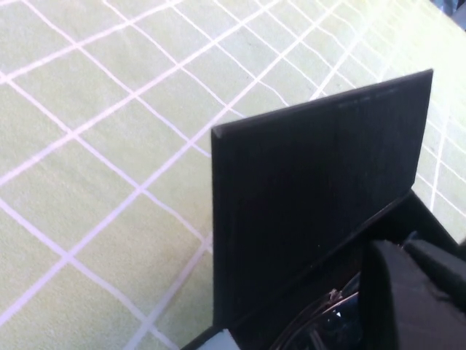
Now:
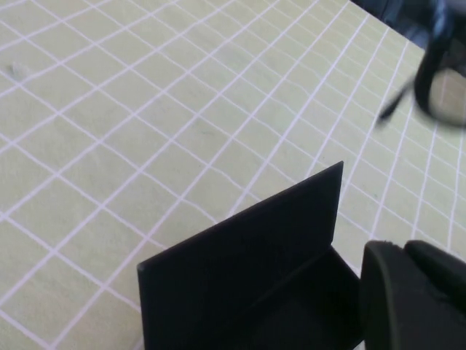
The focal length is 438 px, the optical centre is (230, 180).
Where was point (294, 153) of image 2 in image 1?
[348, 88]
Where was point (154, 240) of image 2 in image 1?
[199, 147]
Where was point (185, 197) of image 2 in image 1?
[233, 108]
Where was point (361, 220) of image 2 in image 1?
[424, 170]
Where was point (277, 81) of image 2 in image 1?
[322, 13]
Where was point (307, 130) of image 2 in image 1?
[358, 69]
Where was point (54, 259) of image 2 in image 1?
[74, 144]
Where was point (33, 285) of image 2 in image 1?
[45, 171]
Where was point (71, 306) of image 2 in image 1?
[97, 206]
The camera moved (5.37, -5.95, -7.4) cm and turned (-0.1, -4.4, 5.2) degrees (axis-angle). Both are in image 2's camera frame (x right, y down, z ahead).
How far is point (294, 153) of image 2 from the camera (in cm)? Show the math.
In image 1: (348, 88)
Lens distortion: small
Without the rotation = (348, 88) rotated by (0.1, 4.4, -5.2) degrees = (376, 73)
Disparity in x = 376 - 294 = 82 px
Pixels from centre = 376 - 230 = 146 px
Depth = (focal length * move right - pixels from centre * move ahead) / disparity = (438 * 5.37 - 146 * (-7.4)) / 82 = (2352.06 - (-1080.4)) / 82 = 3432.46 / 82 = 41.9 cm
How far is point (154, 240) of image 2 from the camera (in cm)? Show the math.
In image 1: (199, 147)
Lens distortion: small
Without the rotation = (199, 147) rotated by (0.1, 4.4, -5.2) degrees = (230, 148)
Disparity in y = 148 - 240 = -92 px
Pixels from centre = 148 - 180 = -32 px
Depth = (focal length * move down - pixels from centre * move ahead) / disparity = (438 * (-5.95) - (-32) * (-7.4)) / (-92) = (-2606.1 - 236.8) / (-92) = -2842.9 / (-92) = 30.9 cm
